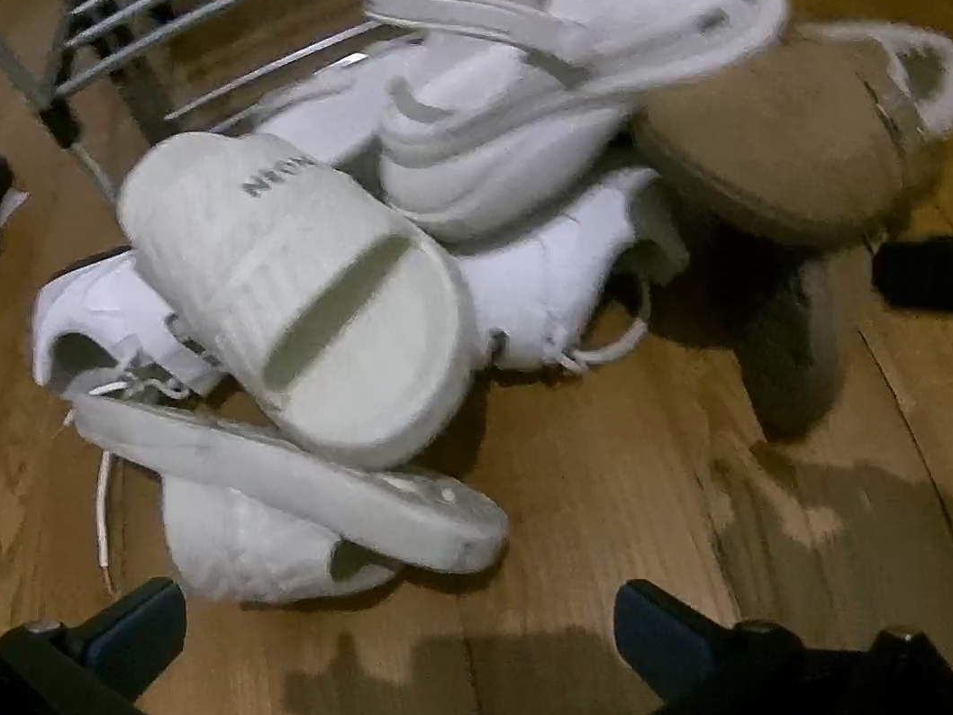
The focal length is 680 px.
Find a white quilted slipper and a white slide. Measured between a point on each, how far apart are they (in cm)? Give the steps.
White quilted slipper: at (235, 549), depth ≈ 27.6 cm
White slide: at (321, 297), depth ≈ 26.3 cm
Difference in the image plane ≈ 10.9 cm
Depth difference = 27.6 - 26.3 = 1.3 cm
Straight-line distance = sqrt(difference in the image plane^2 + depth difference^2) = sqrt(10.9^2 + 1.3^2) = 11.0 cm
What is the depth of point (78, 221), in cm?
60.2
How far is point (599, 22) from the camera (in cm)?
24.1
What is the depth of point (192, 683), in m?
0.35
